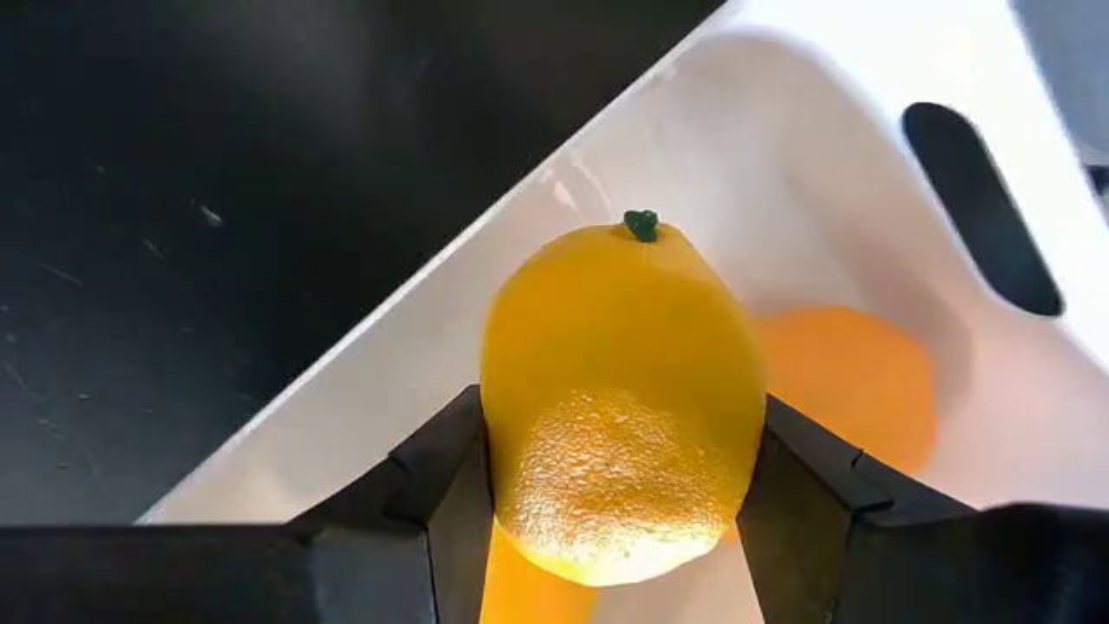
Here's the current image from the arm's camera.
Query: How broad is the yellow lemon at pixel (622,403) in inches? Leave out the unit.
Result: 1.7
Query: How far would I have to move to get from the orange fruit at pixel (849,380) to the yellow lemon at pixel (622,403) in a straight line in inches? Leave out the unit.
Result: 3.5
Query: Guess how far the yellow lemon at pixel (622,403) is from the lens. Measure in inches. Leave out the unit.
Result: 3.1
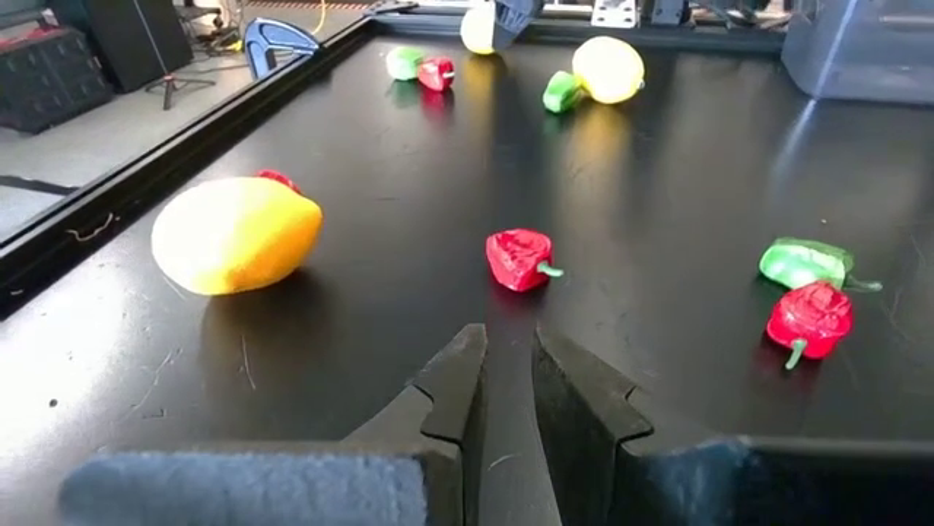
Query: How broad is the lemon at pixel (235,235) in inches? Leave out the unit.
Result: 2.2
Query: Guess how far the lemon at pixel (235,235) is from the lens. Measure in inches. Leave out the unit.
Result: 8.8
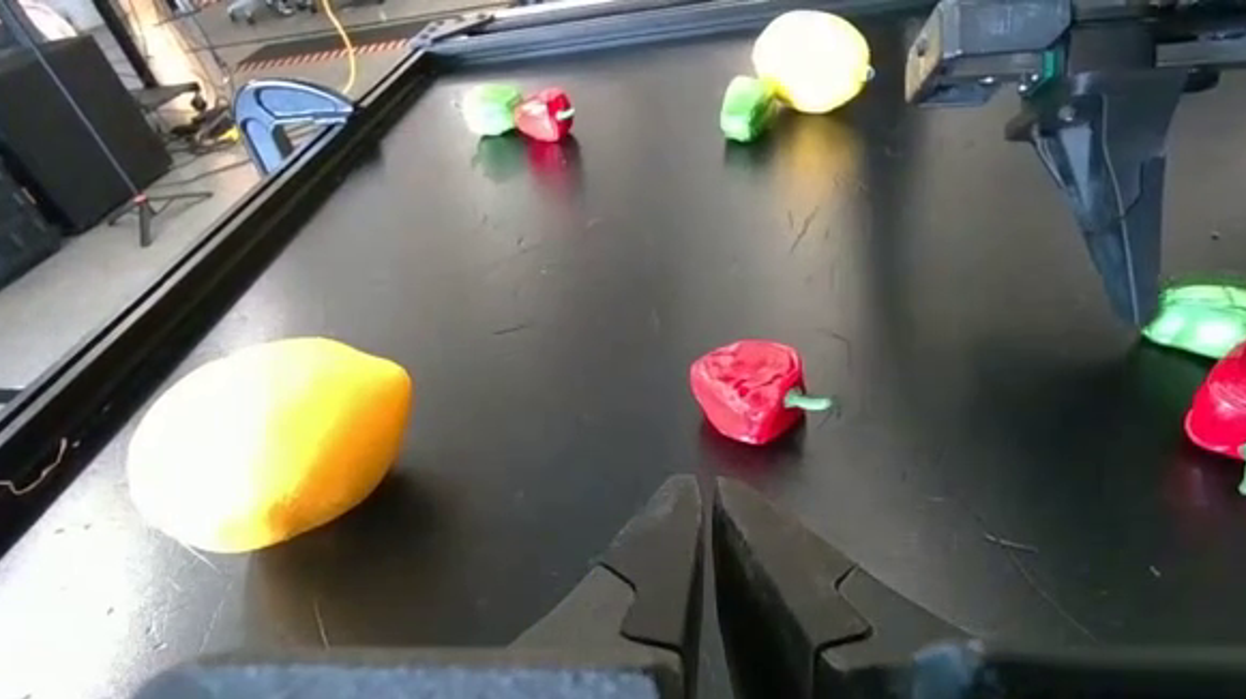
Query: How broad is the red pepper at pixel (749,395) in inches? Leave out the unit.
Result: 1.4
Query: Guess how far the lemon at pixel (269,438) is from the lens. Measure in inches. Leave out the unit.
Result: 7.5
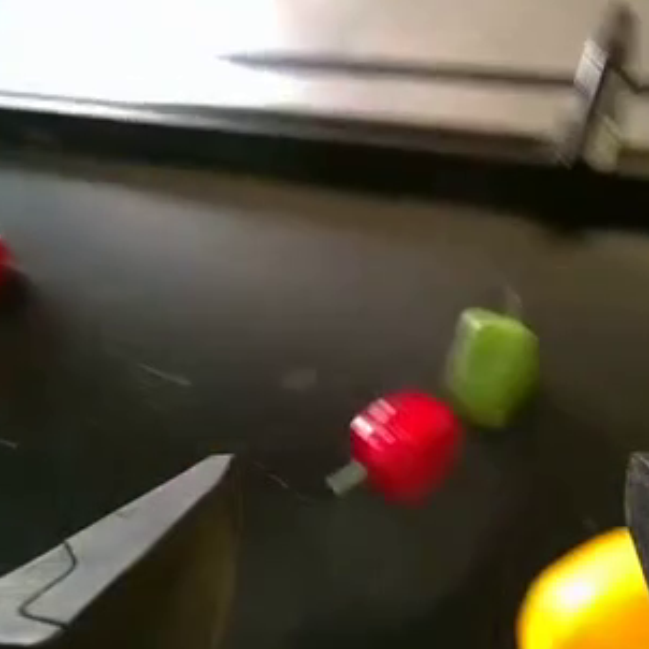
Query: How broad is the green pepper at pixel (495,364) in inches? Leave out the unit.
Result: 1.3
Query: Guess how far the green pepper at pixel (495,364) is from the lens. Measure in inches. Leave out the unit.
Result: 9.2
